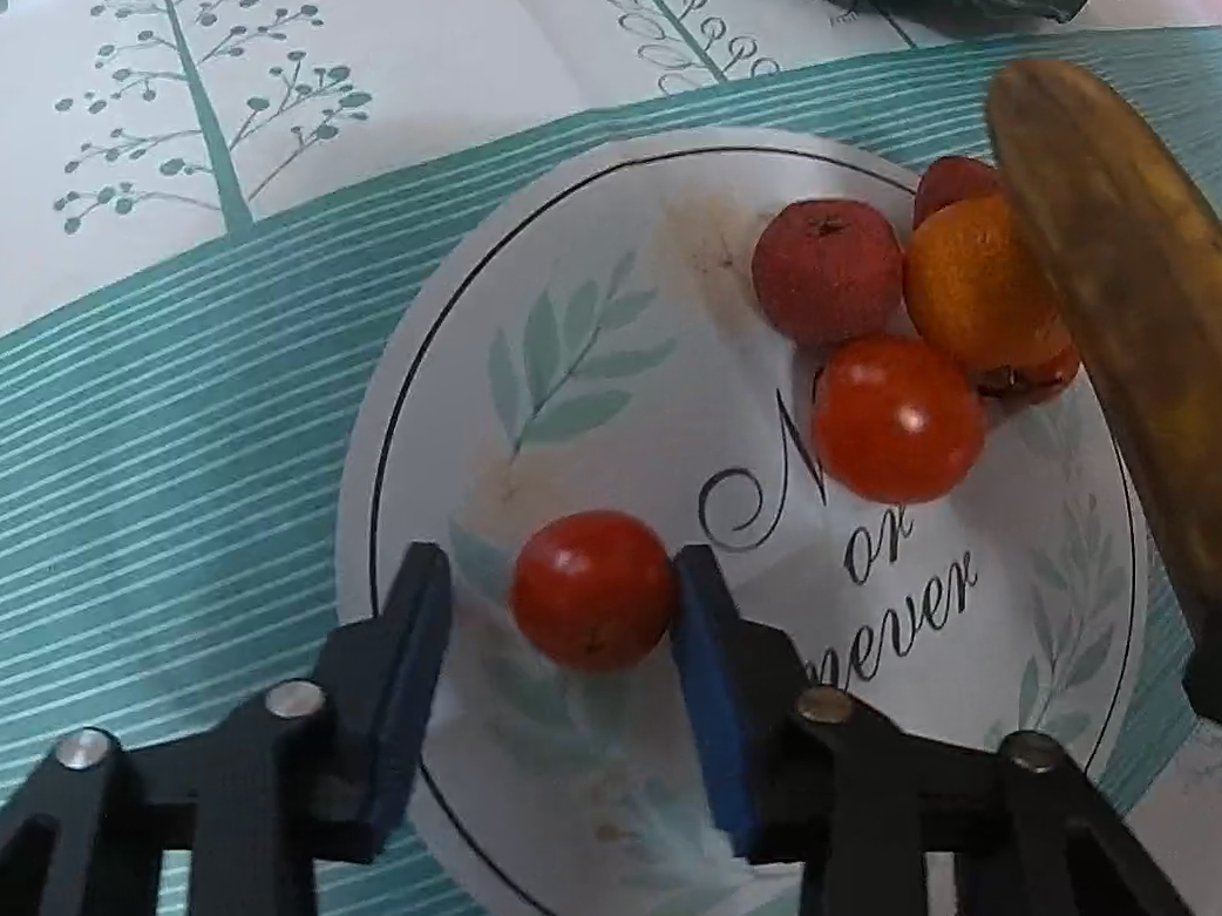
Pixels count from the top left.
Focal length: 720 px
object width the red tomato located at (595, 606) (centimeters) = 3
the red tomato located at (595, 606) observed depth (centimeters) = 11
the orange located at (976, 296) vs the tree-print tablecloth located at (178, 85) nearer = orange
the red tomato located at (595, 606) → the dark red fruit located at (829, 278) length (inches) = 3
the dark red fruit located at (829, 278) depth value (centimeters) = 13
